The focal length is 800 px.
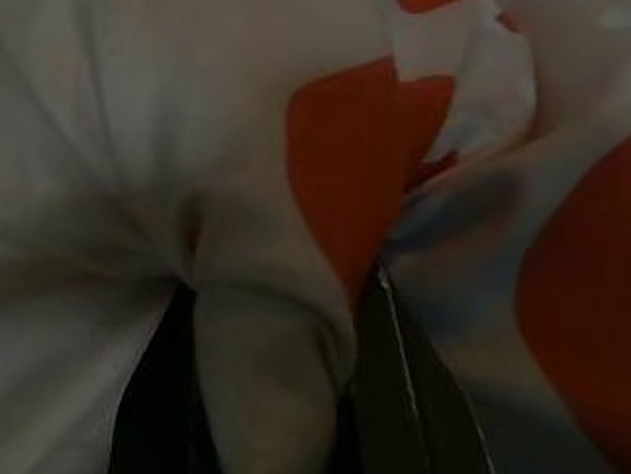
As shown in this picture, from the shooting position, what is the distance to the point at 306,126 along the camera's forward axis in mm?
76

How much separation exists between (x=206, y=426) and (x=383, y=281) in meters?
0.02

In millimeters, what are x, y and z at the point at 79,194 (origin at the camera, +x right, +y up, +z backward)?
(-25, 4, -84)

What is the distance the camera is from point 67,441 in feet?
0.30

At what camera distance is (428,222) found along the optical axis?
0.10 m

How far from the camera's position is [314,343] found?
7.4 centimetres

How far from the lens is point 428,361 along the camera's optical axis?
79 mm

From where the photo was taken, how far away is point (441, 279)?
3.88 inches

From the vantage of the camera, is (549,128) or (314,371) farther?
(549,128)

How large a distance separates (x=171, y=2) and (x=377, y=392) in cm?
4.2

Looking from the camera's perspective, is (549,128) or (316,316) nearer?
(316,316)

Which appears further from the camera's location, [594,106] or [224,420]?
[594,106]

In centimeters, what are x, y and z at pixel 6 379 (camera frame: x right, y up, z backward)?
(-3.6, -1.7, -9.1)

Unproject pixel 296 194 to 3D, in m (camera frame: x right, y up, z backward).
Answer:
(-0.002, 0.004, -0.074)

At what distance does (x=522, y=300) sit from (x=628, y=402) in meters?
0.01

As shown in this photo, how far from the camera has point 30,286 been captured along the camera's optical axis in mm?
90

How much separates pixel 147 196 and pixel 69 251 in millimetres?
16

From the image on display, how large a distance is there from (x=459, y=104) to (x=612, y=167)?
1.9 cm

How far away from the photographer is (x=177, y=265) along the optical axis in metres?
0.08

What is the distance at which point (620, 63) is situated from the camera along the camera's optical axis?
0.10 metres

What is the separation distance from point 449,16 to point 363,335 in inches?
1.94
